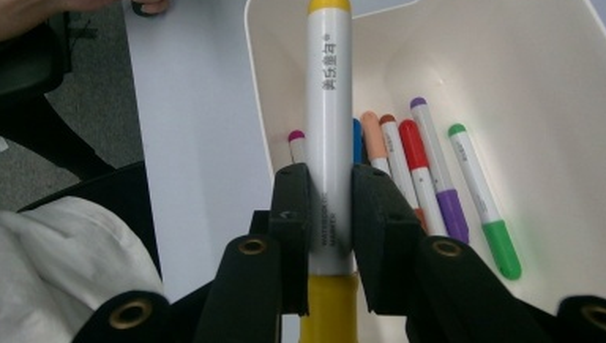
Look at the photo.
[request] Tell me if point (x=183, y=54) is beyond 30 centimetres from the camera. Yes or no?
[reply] yes
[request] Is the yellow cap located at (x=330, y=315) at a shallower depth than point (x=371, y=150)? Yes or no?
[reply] yes
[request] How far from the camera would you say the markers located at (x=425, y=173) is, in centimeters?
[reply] 29.1 centimetres
